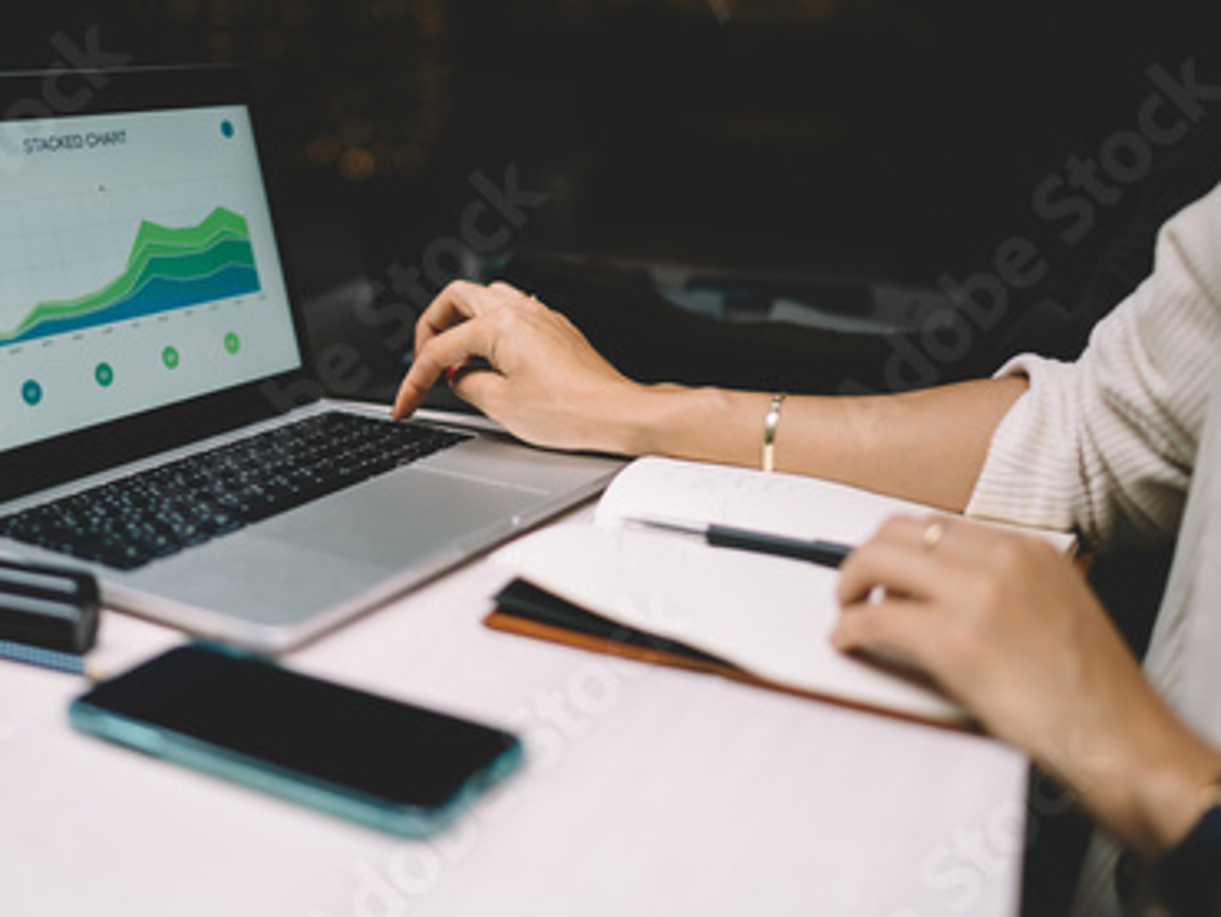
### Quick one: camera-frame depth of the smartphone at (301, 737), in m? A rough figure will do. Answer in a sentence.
Measured from the camera, the smartphone at (301, 737) is 0.58 metres away.

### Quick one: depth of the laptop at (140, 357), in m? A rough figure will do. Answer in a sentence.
Measured from the camera, the laptop at (140, 357) is 0.87 metres away.

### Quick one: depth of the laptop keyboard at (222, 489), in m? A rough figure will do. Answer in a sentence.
Measured from the camera, the laptop keyboard at (222, 489) is 0.80 metres away.

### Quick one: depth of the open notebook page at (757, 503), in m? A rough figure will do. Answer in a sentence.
Measured from the camera, the open notebook page at (757, 503) is 0.77 metres away.

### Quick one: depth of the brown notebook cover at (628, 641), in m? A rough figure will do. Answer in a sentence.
Measured from the camera, the brown notebook cover at (628, 641) is 0.66 metres away.

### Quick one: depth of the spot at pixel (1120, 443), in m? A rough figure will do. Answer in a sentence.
Measured from the camera, the spot at pixel (1120, 443) is 0.79 metres away.

